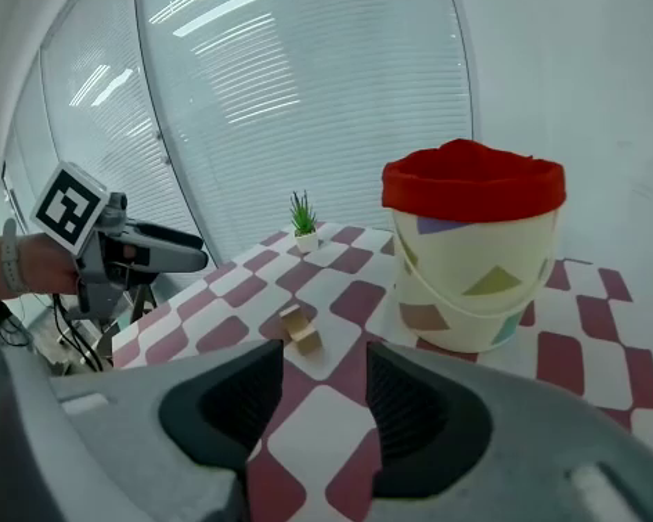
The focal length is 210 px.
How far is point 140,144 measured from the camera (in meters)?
0.615

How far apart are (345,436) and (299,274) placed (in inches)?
11.38

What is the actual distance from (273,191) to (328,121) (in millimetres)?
312

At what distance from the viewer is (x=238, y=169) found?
68.4cm

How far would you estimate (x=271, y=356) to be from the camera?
103 millimetres

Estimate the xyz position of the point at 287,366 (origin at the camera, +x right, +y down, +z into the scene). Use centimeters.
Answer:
(-4.9, 13.3, 24.8)

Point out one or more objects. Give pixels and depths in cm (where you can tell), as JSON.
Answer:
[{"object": "little potted plant", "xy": [300, 223], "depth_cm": 45.9}, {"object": "small tan toy block", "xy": [300, 331]}]

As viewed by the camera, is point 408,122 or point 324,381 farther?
point 408,122

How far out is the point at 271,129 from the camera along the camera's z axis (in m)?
0.596

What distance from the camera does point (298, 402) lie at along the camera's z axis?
0.680 feet

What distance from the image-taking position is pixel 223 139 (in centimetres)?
62.2

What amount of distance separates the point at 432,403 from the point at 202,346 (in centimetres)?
33.3

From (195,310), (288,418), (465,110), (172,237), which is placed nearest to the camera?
(288,418)

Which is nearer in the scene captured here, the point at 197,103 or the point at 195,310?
the point at 195,310

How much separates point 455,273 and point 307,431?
8.09 inches

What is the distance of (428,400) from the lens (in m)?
0.069

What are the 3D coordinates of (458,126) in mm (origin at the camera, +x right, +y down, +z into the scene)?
(419, -414, 514)

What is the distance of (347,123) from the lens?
0.566 metres
